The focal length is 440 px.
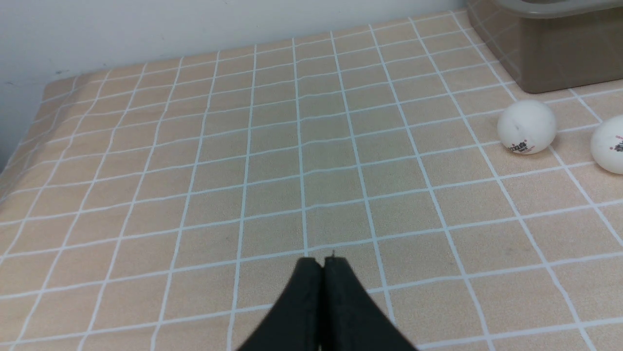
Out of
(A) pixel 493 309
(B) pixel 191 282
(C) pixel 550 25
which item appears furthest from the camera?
(C) pixel 550 25

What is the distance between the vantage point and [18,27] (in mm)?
554

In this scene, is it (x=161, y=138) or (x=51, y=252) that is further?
(x=161, y=138)

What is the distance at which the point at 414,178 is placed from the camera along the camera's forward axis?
1.099 feet

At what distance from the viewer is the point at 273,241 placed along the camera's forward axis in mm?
313

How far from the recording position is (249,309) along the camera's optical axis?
27.4 centimetres

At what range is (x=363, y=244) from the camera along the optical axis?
11.67 inches

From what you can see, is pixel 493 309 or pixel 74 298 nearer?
pixel 493 309

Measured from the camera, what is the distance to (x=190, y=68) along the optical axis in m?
0.541

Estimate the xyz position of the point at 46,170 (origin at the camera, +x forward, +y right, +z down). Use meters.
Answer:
(0.429, -0.258, -0.010)

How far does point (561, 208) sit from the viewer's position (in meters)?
0.291

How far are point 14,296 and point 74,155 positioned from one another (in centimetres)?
16.6

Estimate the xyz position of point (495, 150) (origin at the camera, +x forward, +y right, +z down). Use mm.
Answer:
(343, 142, -24)

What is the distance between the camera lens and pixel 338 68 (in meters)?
0.481

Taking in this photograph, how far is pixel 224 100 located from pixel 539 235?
12.95 inches

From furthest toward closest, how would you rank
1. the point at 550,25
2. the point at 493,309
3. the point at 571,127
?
the point at 571,127, the point at 550,25, the point at 493,309

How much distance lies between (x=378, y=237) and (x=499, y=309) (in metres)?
0.086

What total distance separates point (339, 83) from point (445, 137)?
0.139 m

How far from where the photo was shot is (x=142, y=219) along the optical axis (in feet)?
1.161

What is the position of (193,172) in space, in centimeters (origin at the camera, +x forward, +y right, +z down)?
(38.7, -10.5, -0.8)

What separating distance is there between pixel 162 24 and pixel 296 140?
285 millimetres

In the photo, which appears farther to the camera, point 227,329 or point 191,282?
point 191,282

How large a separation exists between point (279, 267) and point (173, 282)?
0.074m
